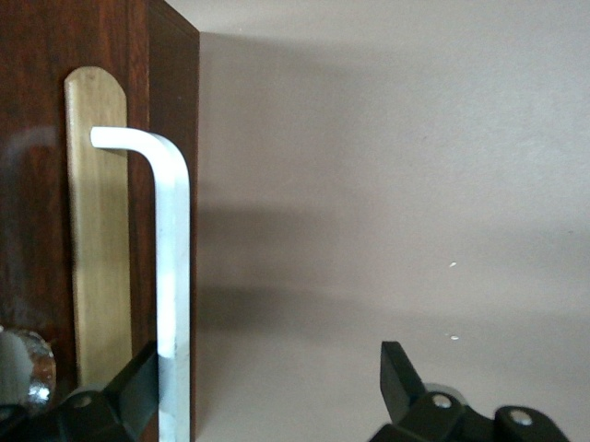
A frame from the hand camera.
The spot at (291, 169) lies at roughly 0.267 m from the camera.
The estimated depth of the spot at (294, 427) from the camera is 0.294 m.
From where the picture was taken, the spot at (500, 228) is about 0.244 m away.
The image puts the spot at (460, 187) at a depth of 0.246 m.
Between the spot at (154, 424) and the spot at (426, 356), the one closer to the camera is the spot at (154, 424).
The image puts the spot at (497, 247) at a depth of 0.246 m.
